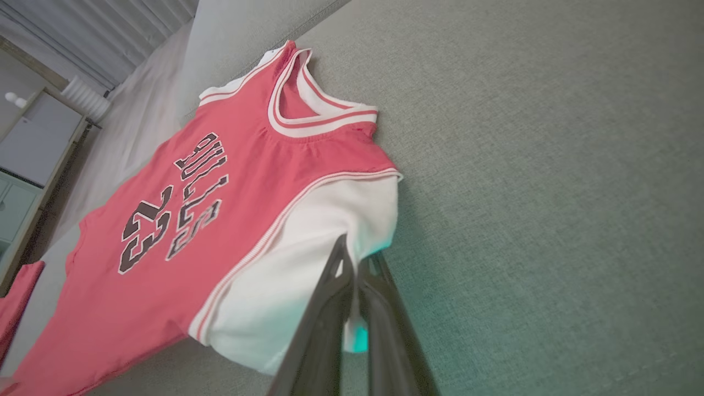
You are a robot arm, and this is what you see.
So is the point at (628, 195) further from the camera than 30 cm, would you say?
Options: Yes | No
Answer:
No
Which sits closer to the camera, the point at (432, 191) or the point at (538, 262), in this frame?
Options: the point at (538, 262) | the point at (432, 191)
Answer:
the point at (538, 262)
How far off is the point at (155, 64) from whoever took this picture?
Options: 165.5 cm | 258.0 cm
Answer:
258.0 cm
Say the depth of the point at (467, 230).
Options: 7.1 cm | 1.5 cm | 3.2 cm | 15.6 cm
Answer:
15.6 cm
